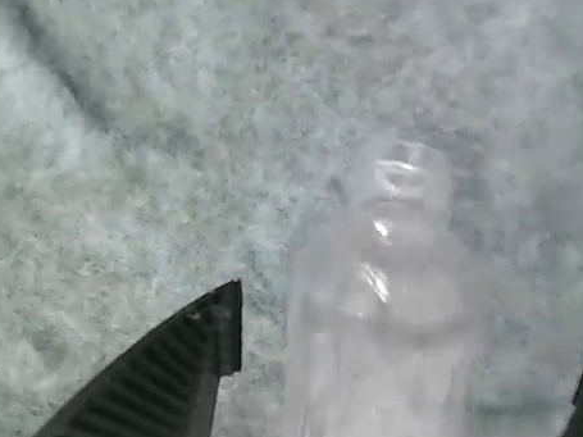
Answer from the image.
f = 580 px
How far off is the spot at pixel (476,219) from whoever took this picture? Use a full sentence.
The distance from the camera to the spot at pixel (476,219) is 14.3 centimetres.
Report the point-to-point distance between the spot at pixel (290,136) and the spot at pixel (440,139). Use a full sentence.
The estimated distance from the spot at pixel (440,139) to the spot at pixel (290,136) is 3.6 centimetres.
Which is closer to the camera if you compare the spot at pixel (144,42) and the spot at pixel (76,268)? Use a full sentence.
Depth-wise, of the spot at pixel (144,42) and the spot at pixel (76,268), the nearer is the spot at pixel (144,42).
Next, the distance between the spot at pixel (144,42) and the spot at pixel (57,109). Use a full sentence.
The distance of the spot at pixel (144,42) from the spot at pixel (57,109) is about 2.6 centimetres.
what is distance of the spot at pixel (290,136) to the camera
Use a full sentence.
The spot at pixel (290,136) has a depth from the camera of 13.8 centimetres.
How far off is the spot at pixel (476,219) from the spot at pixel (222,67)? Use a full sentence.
The spot at pixel (222,67) and the spot at pixel (476,219) sit about 7.2 centimetres from each other.
